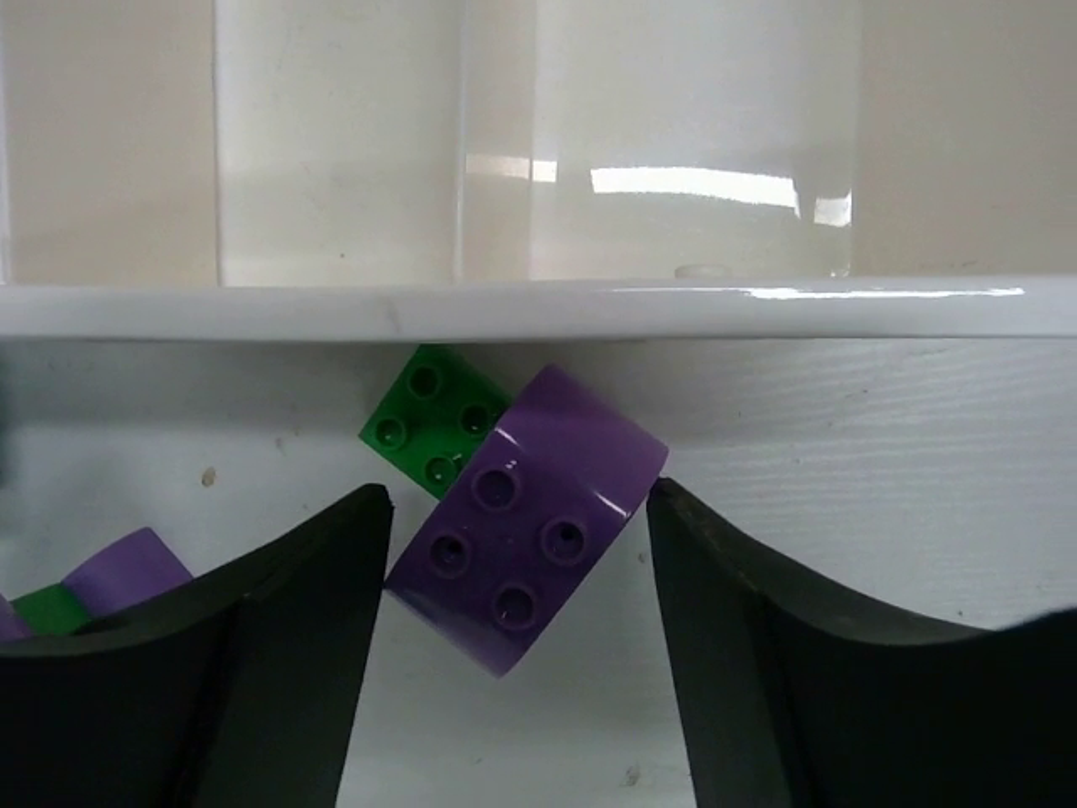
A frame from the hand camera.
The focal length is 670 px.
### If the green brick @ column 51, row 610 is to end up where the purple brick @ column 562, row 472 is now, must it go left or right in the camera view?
right

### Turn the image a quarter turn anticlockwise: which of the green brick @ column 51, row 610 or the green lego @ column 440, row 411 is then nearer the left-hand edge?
the green lego

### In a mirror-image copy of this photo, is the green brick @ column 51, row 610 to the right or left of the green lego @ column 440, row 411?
right

